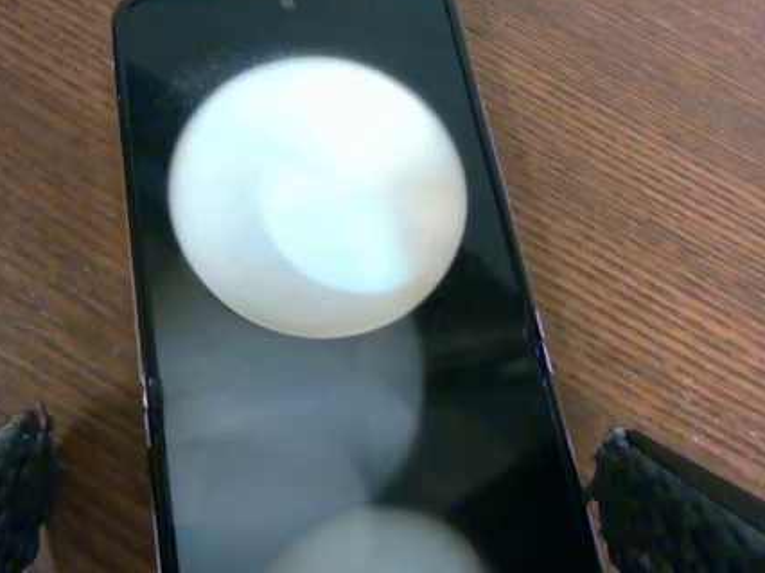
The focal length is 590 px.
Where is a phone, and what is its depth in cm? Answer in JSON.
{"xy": [358, 435], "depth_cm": 10.2}
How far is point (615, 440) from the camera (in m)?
0.103
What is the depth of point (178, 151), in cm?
11.2
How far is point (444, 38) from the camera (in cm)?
12.6
